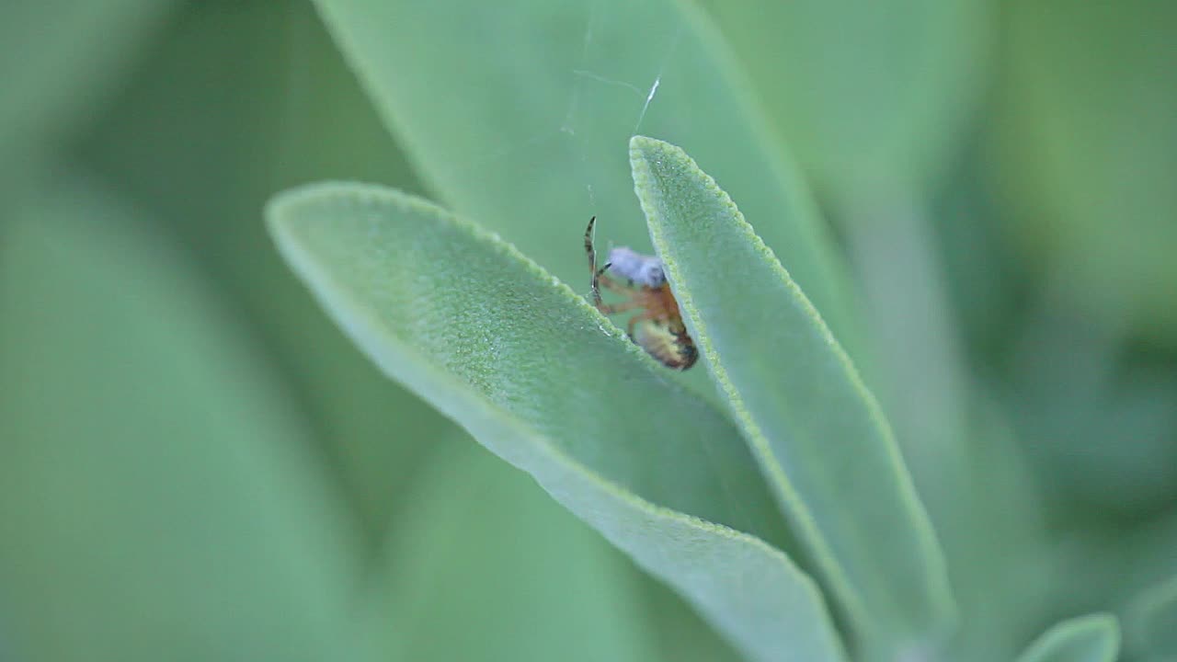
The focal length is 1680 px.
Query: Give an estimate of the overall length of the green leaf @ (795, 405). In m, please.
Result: About 0.024 metres, I think.
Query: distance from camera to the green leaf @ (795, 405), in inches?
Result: Estimated at 2.8 inches.
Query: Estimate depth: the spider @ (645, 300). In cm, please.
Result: Maybe 8.7 centimetres.
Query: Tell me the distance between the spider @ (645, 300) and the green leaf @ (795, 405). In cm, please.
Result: About 1.8 centimetres.
